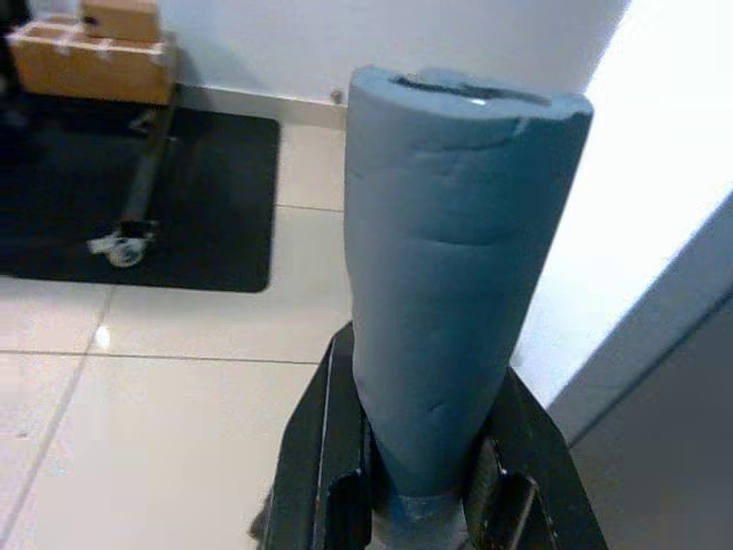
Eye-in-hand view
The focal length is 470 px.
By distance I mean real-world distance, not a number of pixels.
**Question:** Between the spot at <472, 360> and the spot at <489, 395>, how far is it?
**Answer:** 0.4 inches.

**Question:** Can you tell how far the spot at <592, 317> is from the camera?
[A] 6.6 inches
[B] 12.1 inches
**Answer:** B

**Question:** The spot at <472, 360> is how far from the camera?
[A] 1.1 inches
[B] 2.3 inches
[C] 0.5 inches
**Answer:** B

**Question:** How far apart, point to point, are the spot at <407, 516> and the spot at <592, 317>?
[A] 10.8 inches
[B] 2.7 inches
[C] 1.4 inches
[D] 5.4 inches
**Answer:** A

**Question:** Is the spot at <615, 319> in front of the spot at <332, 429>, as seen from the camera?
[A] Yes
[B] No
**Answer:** B

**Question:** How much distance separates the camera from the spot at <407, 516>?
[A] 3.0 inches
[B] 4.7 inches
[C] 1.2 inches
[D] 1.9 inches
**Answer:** A

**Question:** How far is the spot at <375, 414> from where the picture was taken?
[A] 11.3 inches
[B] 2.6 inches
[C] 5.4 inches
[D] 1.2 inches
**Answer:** B

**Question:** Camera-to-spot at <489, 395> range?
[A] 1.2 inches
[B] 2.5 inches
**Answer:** B

